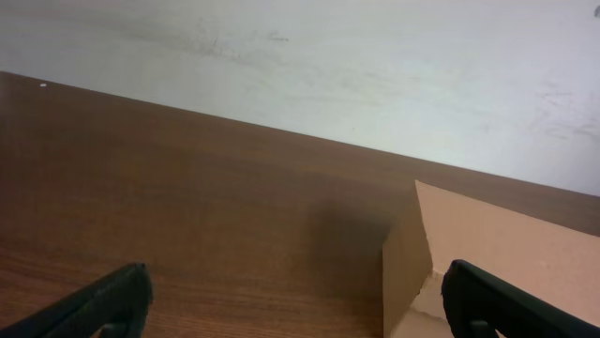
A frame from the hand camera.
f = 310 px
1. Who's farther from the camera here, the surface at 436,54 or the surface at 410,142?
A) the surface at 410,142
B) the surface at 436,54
A
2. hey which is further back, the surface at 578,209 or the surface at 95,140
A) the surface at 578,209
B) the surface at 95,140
A
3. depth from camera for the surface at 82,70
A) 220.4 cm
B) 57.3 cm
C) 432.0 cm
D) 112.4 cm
B
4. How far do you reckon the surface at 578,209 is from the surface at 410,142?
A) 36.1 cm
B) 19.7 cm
A
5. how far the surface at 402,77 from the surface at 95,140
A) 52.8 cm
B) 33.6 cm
A
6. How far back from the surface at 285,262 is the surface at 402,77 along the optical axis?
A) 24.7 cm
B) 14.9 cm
A
